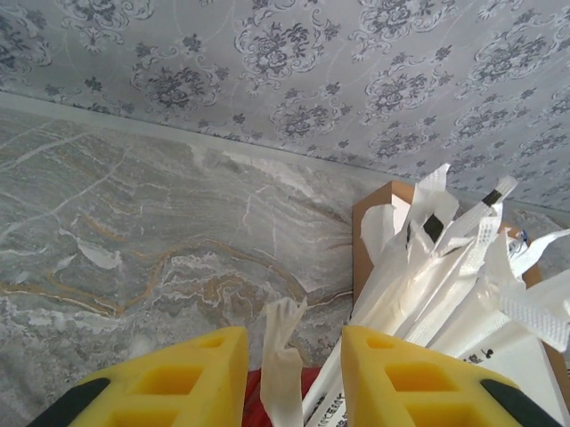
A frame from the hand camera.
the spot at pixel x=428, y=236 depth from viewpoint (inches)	3.4
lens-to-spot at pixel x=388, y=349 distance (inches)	3.0
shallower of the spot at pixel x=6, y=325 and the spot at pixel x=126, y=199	spot at pixel x=6, y=325
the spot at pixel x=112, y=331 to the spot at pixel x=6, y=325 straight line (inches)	2.2
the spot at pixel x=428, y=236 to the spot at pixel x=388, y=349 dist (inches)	1.2
